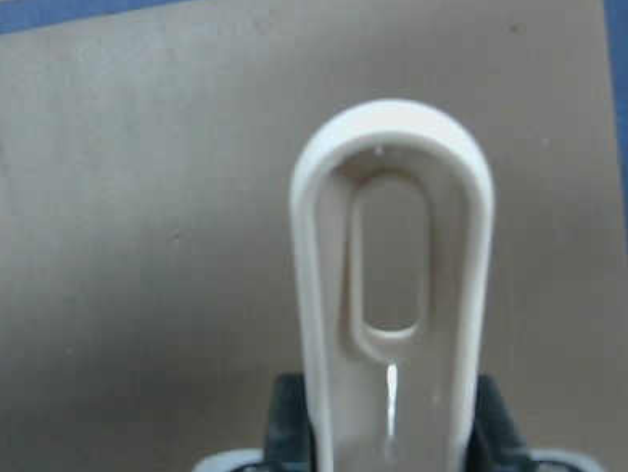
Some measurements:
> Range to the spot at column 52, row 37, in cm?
23.1cm
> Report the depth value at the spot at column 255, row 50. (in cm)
22.2cm
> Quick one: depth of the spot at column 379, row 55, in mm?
216mm
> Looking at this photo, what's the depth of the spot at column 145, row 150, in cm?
23.2cm
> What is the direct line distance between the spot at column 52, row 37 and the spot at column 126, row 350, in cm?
10.0cm
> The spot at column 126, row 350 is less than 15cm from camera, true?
No
